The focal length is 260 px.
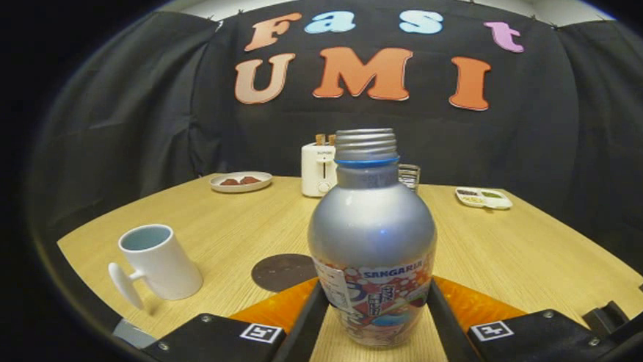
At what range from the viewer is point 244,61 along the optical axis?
93.2 centimetres

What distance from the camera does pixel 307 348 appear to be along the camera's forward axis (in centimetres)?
7.2

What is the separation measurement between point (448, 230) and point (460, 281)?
0.548 feet

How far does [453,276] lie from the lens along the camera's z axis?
0.703ft

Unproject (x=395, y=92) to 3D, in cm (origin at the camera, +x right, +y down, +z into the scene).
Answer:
(22.9, -39.5, 76.2)

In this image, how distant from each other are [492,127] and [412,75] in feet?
1.178

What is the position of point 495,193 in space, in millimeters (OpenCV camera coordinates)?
(452, 36, 540)

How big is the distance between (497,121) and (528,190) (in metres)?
0.339

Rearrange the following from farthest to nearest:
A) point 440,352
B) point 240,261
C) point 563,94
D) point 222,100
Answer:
point 222,100 → point 563,94 → point 240,261 → point 440,352

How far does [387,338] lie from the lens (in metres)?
0.097

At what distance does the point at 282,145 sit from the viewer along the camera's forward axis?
97.2cm

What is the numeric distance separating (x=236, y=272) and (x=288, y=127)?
799 mm

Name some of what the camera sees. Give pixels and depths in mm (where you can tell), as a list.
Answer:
- plate [241,181]
- round dark coaster [282,271]: 248 mm
- white tray [483,198]: 496 mm
- white toaster [318,169]: 561 mm
- wooden table [525,255]: 231 mm
- silver bottle [371,225]: 78 mm

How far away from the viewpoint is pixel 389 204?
81mm

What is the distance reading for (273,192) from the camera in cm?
63.5

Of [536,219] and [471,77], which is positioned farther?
[471,77]

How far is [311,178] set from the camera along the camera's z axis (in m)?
0.571

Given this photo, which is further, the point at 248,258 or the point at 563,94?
the point at 563,94
